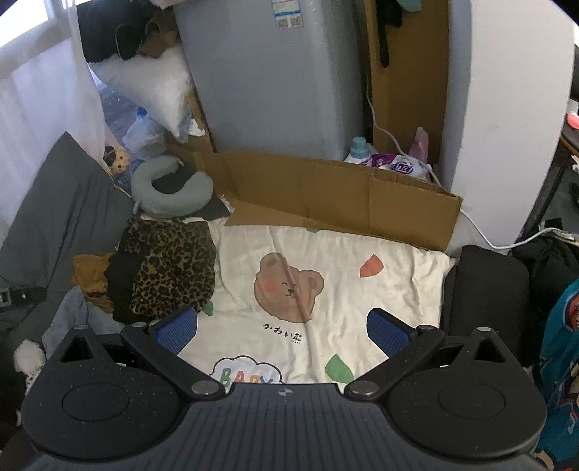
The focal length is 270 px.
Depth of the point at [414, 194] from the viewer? The point at [414, 194] sits about 0.574 m away.
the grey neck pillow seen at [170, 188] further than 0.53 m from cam yes
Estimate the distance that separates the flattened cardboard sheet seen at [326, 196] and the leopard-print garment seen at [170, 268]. Somewhere around 0.477 m.
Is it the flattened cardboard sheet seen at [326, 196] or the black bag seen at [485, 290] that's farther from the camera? The flattened cardboard sheet, I'd say.
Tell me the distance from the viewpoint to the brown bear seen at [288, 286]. 0.685 m or so.
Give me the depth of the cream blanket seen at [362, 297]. It's 0.625 m away.
